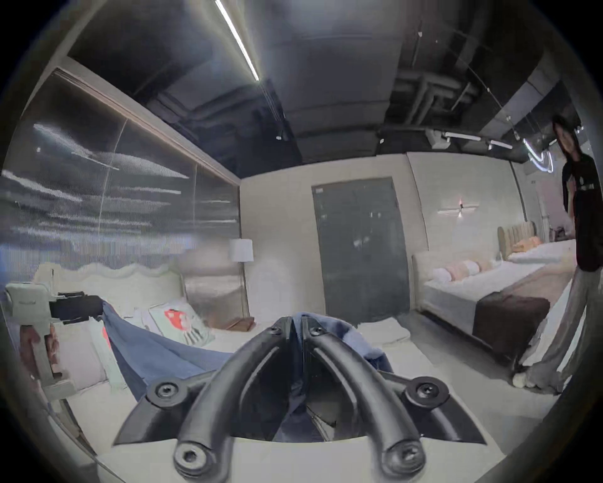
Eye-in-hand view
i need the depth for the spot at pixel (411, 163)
267.1cm

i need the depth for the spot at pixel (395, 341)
85.1cm

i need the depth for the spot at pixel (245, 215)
317.0cm

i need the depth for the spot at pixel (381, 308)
262.5cm

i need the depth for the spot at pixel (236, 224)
304.3cm

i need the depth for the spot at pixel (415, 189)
265.7cm

